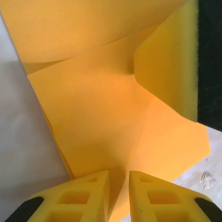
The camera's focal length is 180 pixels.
Q: To aim at the sheet at (x=111, y=116), where should the TCP go, across and up or down (centimetres)? Digits only. Count right and down as positive.
A: (-0.4, -3.0)
Q: What forward distance along the gripper's axis separates the fingertips from the sheet at (x=111, y=116) (centimetres)? Digits only.
A: 1.2
